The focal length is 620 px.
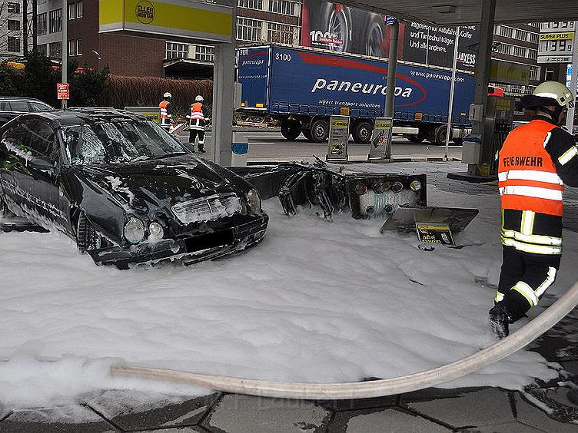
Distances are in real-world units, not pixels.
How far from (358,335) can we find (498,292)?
1.15 meters

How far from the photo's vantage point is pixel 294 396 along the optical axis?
3.42 metres

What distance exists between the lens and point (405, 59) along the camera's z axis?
2713 inches

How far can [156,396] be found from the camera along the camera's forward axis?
3.49m

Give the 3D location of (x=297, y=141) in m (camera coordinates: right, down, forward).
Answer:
(0.37, -3.46, 28.76)

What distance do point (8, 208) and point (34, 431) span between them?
16.5 ft

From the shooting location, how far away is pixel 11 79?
32.2 metres

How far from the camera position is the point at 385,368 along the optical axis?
3887 millimetres

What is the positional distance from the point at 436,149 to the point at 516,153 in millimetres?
25164

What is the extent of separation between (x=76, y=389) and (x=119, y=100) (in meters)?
41.6

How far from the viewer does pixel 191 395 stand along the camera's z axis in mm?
3521

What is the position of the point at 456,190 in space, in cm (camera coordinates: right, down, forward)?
(349, -55, 1304)

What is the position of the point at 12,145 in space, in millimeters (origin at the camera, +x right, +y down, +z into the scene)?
(-3257, -838, 7300)

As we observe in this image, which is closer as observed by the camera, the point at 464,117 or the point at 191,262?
the point at 191,262

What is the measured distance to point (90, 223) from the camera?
5642 millimetres

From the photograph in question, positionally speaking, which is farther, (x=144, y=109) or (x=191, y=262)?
(x=144, y=109)

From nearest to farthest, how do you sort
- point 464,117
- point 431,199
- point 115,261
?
point 115,261
point 431,199
point 464,117

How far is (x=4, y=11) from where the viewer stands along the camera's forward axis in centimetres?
4814

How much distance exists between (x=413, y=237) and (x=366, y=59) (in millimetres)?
24372

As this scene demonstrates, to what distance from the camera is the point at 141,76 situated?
51788 millimetres

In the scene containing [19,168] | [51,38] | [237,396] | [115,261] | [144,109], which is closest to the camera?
[237,396]

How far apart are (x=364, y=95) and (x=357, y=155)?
8.95 meters
